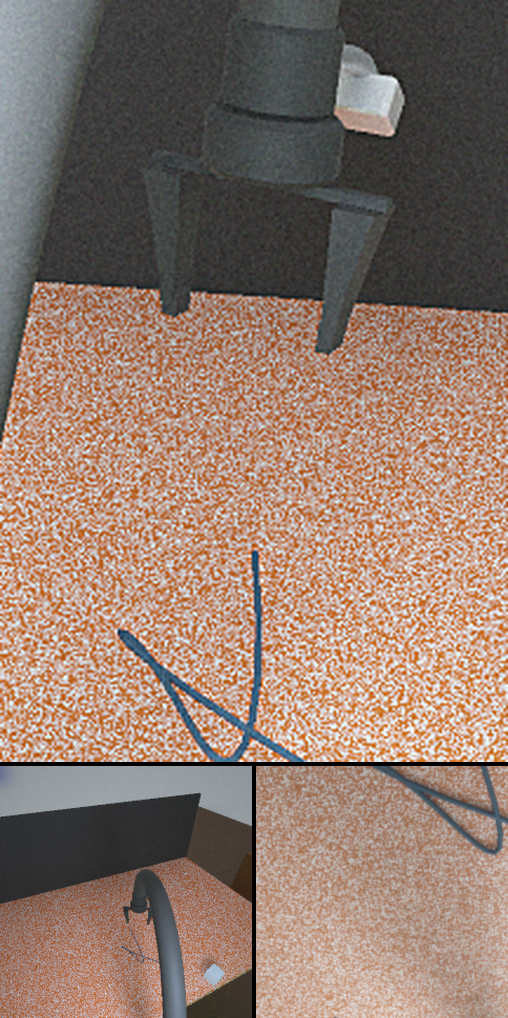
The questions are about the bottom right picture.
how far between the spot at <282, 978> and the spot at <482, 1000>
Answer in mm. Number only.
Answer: 214
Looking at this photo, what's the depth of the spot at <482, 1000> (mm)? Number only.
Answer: 434
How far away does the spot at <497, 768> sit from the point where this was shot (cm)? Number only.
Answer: 29
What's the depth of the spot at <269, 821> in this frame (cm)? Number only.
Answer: 35
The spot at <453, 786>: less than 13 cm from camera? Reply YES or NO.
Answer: NO
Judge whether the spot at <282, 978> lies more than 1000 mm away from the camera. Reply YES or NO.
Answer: NO
